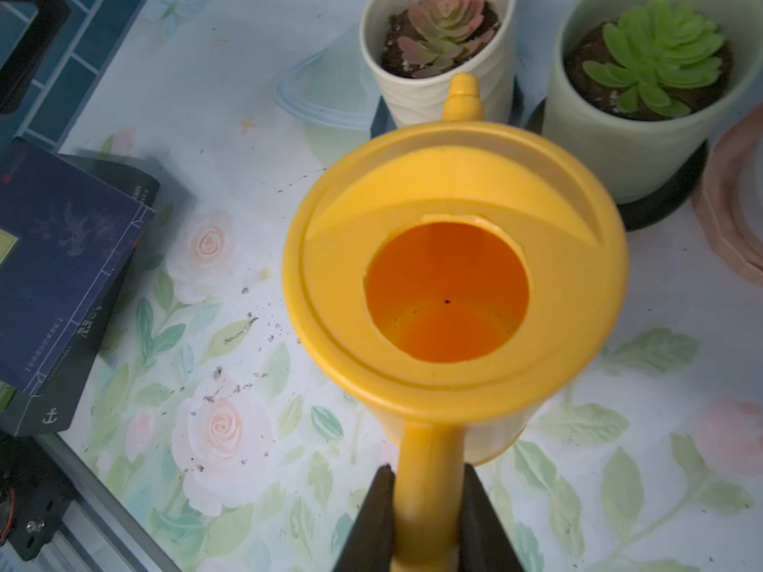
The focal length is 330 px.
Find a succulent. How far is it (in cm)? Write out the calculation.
Pixel: (663, 41)
Edges: (613, 24), (692, 88)
Size in the image = sqrt((692 - 613)^2 + (88 - 24)^2) = 102 px
Actual size ≈ 5.9 cm
Distance from the camera = focal length * actual size / size in the image = 330 * 5.9 / 102 = 19.1 cm
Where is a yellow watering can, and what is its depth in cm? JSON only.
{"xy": [388, 256], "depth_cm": 9.4}
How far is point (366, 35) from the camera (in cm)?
22.7
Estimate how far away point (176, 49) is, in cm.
44.3
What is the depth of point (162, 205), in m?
0.39
